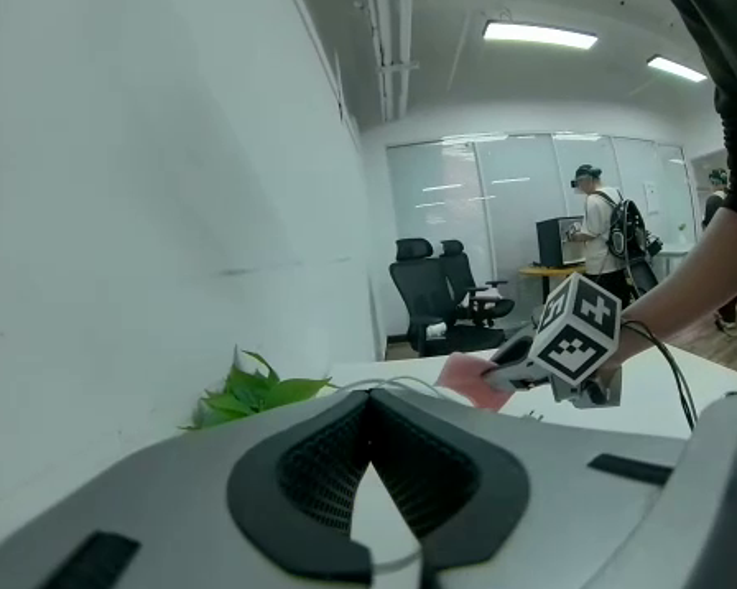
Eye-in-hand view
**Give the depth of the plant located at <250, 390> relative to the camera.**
30.6 centimeters

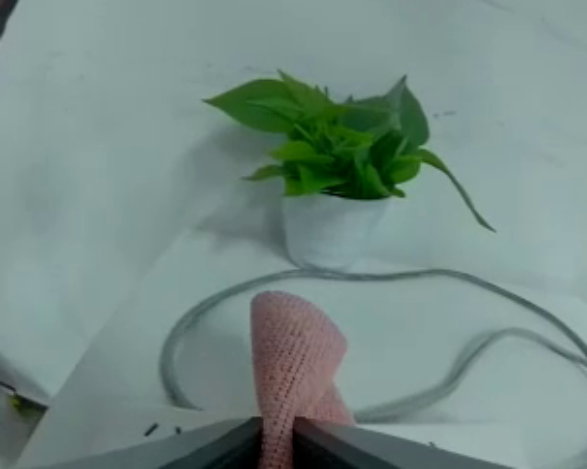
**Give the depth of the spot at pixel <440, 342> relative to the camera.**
23.3 centimeters

